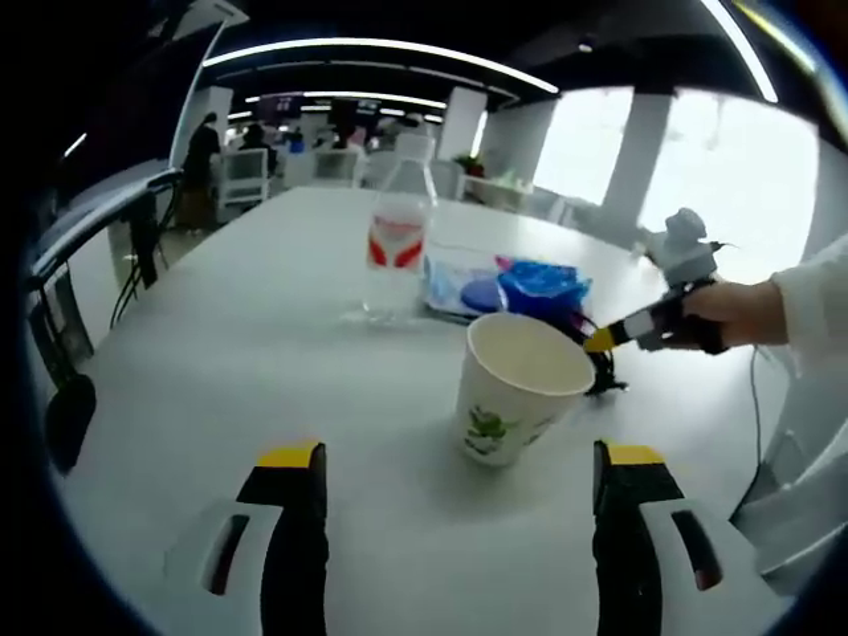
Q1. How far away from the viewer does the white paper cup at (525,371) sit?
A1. 18.4 cm

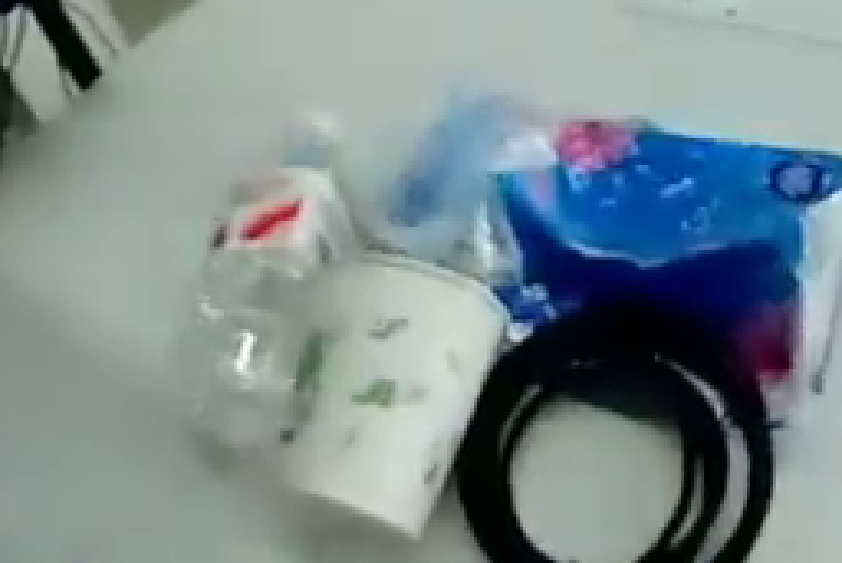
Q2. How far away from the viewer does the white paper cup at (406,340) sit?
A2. 21.4 cm

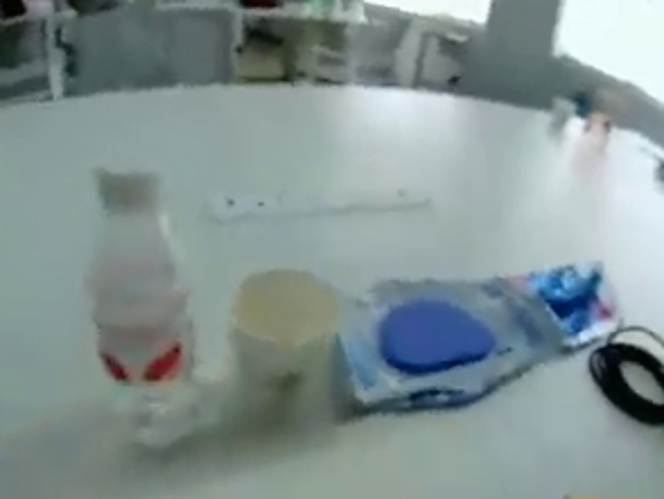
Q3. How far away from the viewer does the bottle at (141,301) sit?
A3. 21.8 cm

